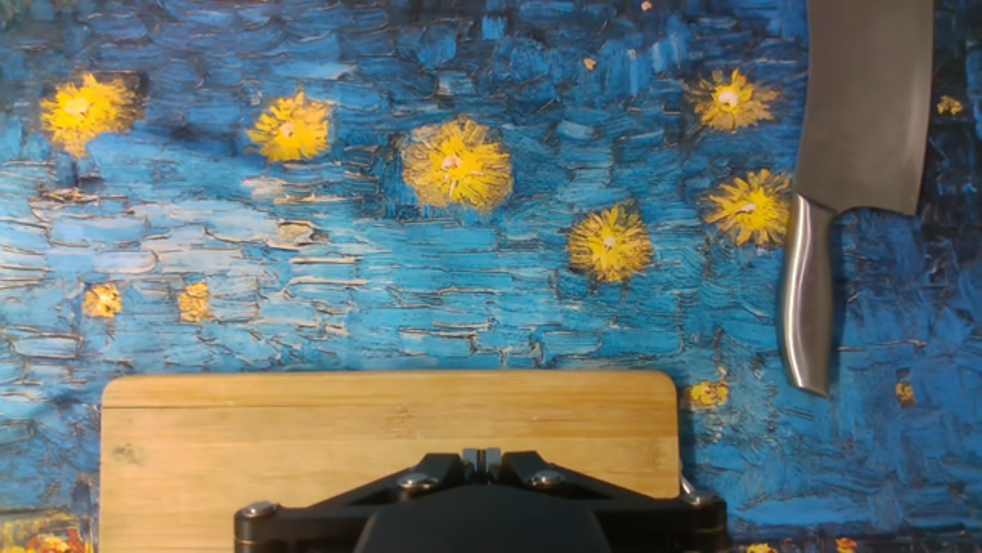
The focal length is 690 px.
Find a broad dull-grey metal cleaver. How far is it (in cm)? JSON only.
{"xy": [870, 36], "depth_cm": 44.3}
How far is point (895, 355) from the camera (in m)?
0.435
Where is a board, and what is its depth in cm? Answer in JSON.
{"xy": [223, 440], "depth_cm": 40.4}
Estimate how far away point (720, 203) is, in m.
0.438
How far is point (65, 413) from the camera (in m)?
0.417
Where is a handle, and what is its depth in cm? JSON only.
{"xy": [806, 283], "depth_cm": 42.0}
